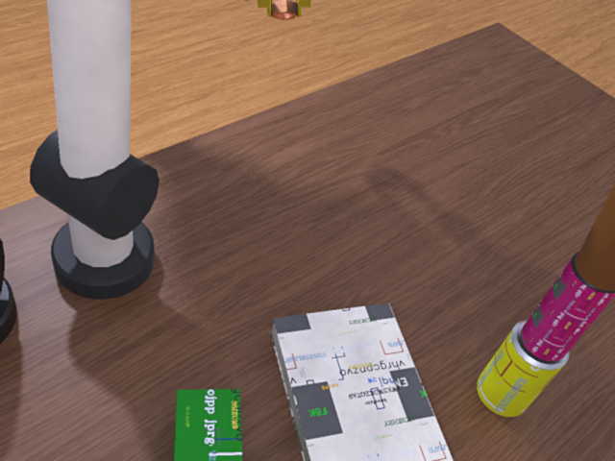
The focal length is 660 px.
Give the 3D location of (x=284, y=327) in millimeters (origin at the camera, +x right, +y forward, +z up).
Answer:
(-28, 799, -119)

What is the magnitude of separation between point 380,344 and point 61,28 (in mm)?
496

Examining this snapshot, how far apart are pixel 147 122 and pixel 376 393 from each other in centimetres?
167.2

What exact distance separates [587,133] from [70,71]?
0.97m

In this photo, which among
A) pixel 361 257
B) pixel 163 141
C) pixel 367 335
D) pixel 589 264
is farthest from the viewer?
pixel 163 141

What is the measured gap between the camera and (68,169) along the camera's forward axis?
0.70 metres

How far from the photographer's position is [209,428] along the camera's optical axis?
65.4 centimetres

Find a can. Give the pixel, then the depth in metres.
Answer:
[563, 315], 0.656 metres

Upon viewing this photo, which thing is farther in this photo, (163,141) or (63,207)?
(163,141)

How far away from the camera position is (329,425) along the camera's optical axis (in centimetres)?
72.2

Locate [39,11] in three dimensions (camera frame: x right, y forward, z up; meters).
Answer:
(-1.040, 2.546, 0.853)

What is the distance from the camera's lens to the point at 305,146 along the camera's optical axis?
107.8cm

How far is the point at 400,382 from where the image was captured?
0.77 meters

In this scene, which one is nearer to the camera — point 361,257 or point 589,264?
point 589,264

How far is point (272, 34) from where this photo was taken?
2696 millimetres

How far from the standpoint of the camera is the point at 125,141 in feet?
2.29

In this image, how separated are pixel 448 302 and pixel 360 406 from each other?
23.3 centimetres

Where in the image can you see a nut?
(284, 10)

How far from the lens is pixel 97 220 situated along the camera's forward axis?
0.70 metres
